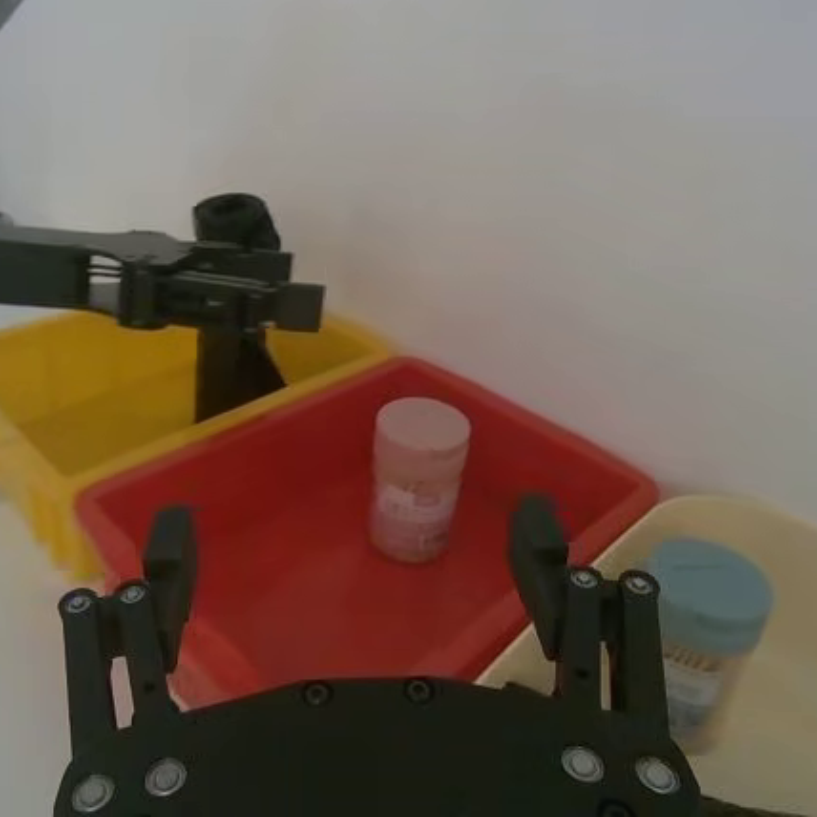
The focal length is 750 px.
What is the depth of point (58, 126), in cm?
74.8
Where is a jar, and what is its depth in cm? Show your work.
Pixel: (422, 436)
Edge pixels: (409, 562), (426, 399)
Size in the image = √((426 − 409)² + (562 − 399)²) = 164 px
True size ≈ 9.0 cm
Depth = focal length × true size / size in the image = 750 × 9.0 / 164 = 41.2 cm
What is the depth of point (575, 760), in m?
0.100
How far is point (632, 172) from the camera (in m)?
0.367
